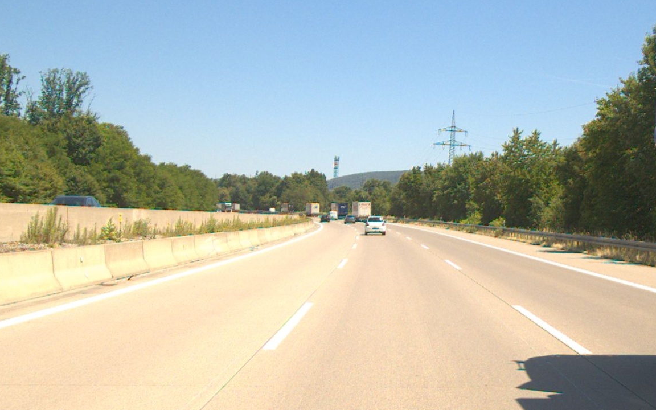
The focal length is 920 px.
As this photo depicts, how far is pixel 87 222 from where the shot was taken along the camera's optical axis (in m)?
28.5

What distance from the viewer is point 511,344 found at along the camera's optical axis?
444 inches

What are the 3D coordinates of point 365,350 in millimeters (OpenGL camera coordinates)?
(450, -1633, -10827)

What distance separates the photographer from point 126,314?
49.9 feet

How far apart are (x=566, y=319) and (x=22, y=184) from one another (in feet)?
244

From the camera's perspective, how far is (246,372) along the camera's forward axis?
366 inches

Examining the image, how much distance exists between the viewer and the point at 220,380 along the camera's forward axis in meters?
8.88

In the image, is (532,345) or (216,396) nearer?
(216,396)

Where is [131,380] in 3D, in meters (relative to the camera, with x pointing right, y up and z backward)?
(-1.85, -1.59, -8.92)

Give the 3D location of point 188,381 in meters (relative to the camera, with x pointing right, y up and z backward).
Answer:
(-1.30, -1.59, -8.80)

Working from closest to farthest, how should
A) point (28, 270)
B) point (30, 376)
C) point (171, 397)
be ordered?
point (171, 397), point (30, 376), point (28, 270)

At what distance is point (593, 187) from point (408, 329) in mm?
49352

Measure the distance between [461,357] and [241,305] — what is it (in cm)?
698

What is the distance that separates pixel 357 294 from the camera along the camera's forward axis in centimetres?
1888

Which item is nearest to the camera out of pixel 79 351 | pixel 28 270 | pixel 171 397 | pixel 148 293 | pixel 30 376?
pixel 171 397

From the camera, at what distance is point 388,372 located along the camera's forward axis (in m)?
9.18

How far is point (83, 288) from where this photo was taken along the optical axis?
2018 cm

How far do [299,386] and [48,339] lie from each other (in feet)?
15.5

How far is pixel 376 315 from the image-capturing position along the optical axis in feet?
48.5

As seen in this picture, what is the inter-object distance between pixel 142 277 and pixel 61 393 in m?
16.3

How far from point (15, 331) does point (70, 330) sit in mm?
704

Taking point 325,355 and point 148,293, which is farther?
point 148,293

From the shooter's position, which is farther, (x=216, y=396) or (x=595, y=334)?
(x=595, y=334)
